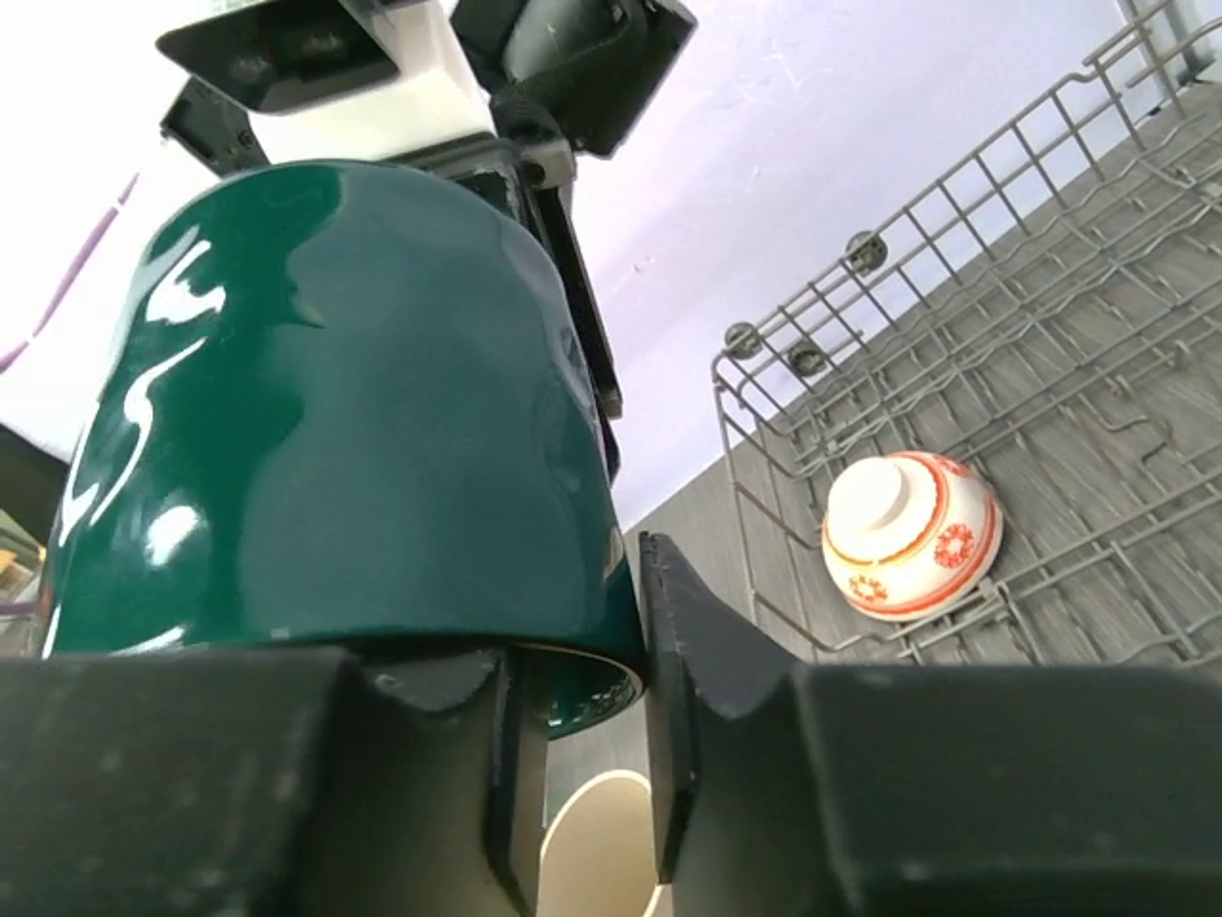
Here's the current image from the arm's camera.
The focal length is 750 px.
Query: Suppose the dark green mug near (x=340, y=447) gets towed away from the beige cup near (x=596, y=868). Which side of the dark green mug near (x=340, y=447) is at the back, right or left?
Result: right
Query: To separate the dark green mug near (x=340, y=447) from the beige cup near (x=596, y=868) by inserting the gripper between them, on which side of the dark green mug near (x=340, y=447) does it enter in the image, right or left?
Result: right
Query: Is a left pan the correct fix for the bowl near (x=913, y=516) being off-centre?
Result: no
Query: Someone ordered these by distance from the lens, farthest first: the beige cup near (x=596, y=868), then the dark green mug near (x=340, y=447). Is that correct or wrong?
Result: correct
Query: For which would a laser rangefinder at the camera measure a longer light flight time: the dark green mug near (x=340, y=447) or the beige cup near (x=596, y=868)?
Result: the beige cup
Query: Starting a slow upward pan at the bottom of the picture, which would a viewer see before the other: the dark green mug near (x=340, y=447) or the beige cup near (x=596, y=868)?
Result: the beige cup
